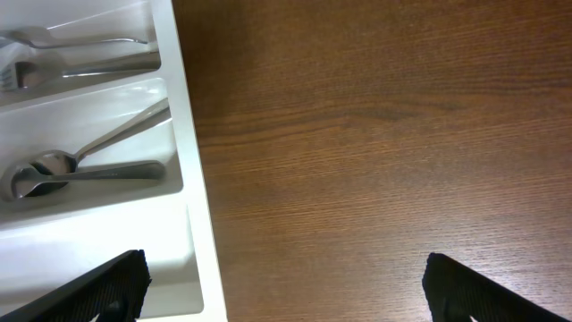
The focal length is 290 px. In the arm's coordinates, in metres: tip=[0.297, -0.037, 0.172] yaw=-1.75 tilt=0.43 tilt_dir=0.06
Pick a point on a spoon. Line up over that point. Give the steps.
Spoon: pixel (16, 186)
Going straight down, the gripper lands at: (305, 195)
Error right in the image ≈ -0.304 m
Error up in the image ≈ 0.003 m
Image right, in the arm's axes = (cos(yaw), sin(yaw)) = (cos(-1.75), sin(-1.75)) = (-0.178, -0.984)
Image up, in the arm's axes = (-sin(yaw), cos(yaw)) = (0.984, -0.178)
Move = error right × image right + error up × image up = -0.304 × (-0.178, -0.984) + 0.003 × (0.984, -0.178) = (0.057, 0.299) m
Goal = tip + move = (0.297, -0.037) + (0.057, 0.299) = (0.354, 0.262) m
Distance to move = √(0.057² + 0.299²) = 0.304 m
Already lined up (within 0.02 m)? 0.304 ≥ 0.02, so no
